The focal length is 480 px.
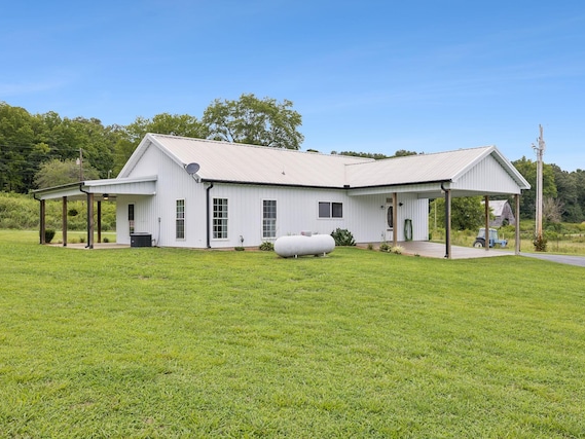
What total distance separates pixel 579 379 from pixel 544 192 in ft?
254

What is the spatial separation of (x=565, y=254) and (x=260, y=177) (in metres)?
15.2

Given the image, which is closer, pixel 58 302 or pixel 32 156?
pixel 58 302

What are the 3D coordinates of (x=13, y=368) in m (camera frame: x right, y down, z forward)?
(-2.84, 1.52, 4.99)

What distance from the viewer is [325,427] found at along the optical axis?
3.91 meters

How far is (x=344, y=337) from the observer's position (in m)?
6.58

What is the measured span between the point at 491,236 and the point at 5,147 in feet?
190

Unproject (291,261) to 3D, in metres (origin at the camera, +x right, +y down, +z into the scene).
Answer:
(-0.03, 1.32, 15.21)

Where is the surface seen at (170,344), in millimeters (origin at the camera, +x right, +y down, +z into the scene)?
(-1500, 1540, 5977)

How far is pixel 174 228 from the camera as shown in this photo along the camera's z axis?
20056 millimetres

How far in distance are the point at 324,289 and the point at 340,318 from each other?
2.56 meters

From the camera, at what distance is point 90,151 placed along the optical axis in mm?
68464

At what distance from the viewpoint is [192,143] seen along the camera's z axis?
2285cm

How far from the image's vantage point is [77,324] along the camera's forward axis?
22.4 feet

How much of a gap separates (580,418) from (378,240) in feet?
67.5

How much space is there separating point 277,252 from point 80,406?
12168mm

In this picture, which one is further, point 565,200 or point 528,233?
point 565,200

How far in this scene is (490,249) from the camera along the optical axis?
79.6ft

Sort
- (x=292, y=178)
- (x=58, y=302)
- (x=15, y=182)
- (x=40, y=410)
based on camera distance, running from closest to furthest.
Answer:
1. (x=40, y=410)
2. (x=58, y=302)
3. (x=292, y=178)
4. (x=15, y=182)

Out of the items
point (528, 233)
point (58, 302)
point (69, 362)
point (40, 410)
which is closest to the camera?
point (40, 410)

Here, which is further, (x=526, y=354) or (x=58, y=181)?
(x=58, y=181)

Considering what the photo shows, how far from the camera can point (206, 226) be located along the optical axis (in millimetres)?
18947

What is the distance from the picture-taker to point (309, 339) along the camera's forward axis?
639 cm
